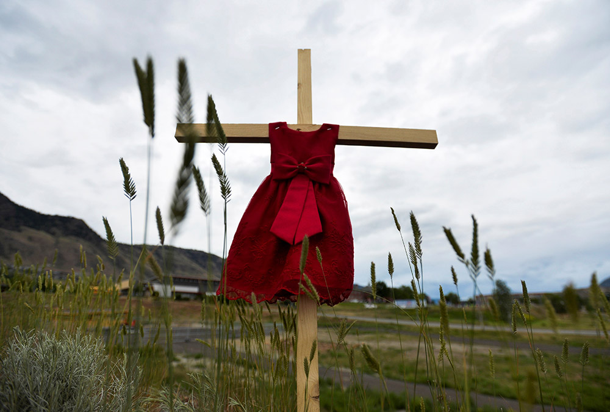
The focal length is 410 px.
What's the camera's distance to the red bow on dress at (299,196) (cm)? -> The red bow on dress at (299,196) sits about 122 cm away.
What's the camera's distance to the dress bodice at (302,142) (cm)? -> The dress bodice at (302,142) sits about 129 cm away.
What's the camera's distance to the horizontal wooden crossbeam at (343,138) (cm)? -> The horizontal wooden crossbeam at (343,138) sits about 132 cm away.
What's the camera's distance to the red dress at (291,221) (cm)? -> The red dress at (291,221) sits about 118 cm away.
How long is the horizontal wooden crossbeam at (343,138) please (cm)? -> Roughly 85 cm.
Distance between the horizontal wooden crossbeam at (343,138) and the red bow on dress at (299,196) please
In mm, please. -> Around 255 mm.
